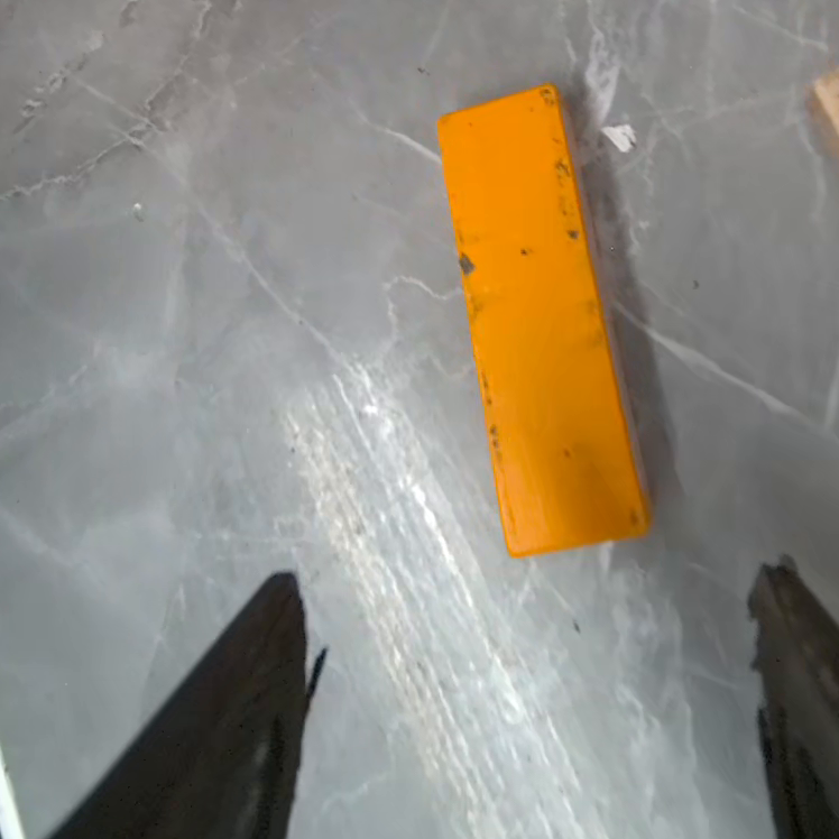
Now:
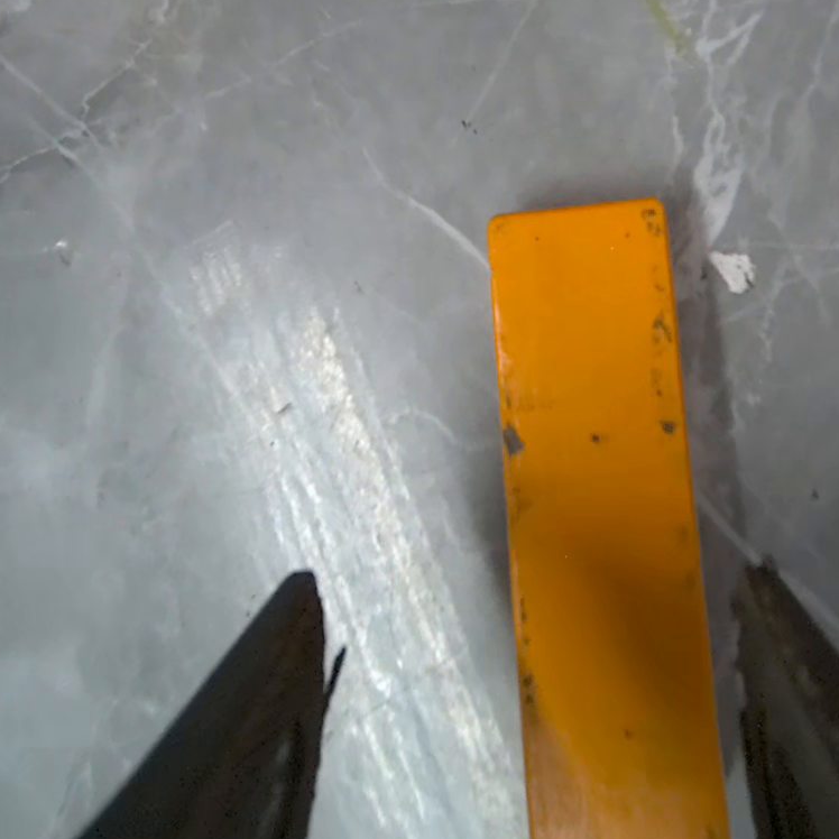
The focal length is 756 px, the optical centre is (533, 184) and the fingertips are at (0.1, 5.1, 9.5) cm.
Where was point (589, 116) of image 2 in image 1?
[507, 49]
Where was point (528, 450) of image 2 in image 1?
[478, 268]
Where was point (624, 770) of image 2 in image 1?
[566, 480]
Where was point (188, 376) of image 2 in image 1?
[236, 284]
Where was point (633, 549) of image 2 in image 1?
[556, 322]
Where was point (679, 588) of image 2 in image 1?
[591, 343]
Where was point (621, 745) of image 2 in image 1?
[563, 462]
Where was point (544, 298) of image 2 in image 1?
[478, 165]
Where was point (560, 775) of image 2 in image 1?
[523, 496]
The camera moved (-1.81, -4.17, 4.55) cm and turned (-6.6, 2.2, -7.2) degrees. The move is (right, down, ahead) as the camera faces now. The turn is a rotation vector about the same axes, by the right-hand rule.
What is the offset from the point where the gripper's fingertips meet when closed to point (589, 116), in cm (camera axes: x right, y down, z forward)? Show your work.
Same point in image 1: (507, 49)
Lens distortion: small
With the camera's turn undone = (507, 49) rotated by (6.6, -2.2, 7.2) degrees = (500, -47)
Parallax in y = -47 − 116 = -163 px
Pixels from centre = -47 − 184 = -231 px
Depth = (focal length × move down − pixels from centre × move ahead) ÷ parallax = (756 × (-4.17) − (-231) × 4.55) ÷ (-163) = (-3152.52 − (-1051.05)) ÷ (-163) = -2101.47 ÷ (-163) = 12.9 cm
Right of the camera = (x − centre x) × depth ÷ focal length = (589 − 533) × 12.9 ÷ 756 = 1.0 cm
Down from the camera = (y − centre y) × depth ÷ focal length = (116 − 184) × 12.9 ÷ 756 = -1.2 cm
Offset = (right, down, depth) − fingertips = (1.0, -1.2, 12.9) − (0.1, 5.1, 9.5) = (0.9, -6.3, 3.4) cm
Between the fingers? no
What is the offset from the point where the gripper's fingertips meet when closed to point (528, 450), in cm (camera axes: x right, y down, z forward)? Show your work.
Same point in image 1: (478, 268)
Lens distortion: small
With the camera's turn undone = (478, 268) rotated by (6.6, -2.2, 7.2) degrees = (445, 172)
Parallax in y = 172 − 450 = -278 px
Pixels from centre = 172 − 184 = -12 px
Depth = (focal length × move down − pixels from centre × move ahead) ÷ parallax = (756 × (-4.17) − (-12) × 4.55) ÷ (-278) = (-3152.52 − (-54.6)) ÷ (-278) = -3097.92 ÷ (-278) = 11.1 cm
Right of the camera ≈ -0.1 cm
Down from the camera ≈ 3.7 cm
Offset = (right, down, depth) − fingertips = (-0.1, 3.7, 11.1) − (0.1, 5.1, 9.5) = (-0.2, -1.4, 1.6) cm
Between the fingers? no
